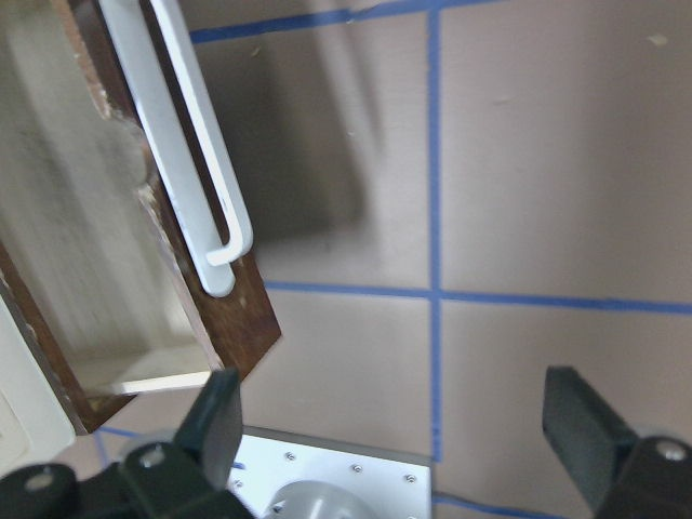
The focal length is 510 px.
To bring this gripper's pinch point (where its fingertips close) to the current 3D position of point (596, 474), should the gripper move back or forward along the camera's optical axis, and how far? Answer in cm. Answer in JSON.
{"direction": "back", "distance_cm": 4.6}

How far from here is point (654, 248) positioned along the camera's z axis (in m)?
0.380

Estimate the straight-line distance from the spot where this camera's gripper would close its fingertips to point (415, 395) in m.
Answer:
0.358

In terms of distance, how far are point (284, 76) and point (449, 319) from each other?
25.4 centimetres

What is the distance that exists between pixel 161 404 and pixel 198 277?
38.9cm

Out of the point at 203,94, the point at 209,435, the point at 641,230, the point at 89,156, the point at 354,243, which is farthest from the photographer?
the point at 354,243

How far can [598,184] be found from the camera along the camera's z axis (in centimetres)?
37.6

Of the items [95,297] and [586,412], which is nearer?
[586,412]

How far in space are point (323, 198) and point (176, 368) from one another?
18.8 cm

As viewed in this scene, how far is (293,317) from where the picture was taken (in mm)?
511

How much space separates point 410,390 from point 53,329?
12.55 inches

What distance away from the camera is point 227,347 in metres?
0.315

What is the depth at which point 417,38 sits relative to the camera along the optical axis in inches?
14.84

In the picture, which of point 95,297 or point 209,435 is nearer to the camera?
point 209,435

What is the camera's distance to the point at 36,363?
1.065ft

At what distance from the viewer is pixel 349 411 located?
1.751ft

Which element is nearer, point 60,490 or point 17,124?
point 60,490

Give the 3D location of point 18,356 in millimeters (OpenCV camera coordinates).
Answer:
(-211, 62, 316)

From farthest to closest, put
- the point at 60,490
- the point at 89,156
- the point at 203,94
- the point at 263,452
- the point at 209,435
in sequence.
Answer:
1. the point at 263,452
2. the point at 89,156
3. the point at 203,94
4. the point at 209,435
5. the point at 60,490

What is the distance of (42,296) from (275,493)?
0.345m

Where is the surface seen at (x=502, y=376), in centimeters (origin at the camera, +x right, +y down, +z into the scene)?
(13.5, 10.9, 46.2)

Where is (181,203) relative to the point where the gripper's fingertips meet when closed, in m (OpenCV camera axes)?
(-0.111, -0.070, 0.132)

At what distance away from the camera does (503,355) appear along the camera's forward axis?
45.4cm

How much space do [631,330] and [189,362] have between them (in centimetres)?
34.7

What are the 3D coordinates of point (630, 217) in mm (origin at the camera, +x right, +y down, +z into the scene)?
(206, -30, 377)

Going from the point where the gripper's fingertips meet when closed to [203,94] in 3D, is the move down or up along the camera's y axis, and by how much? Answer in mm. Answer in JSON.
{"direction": "up", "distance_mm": 130}

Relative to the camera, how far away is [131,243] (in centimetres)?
37.2
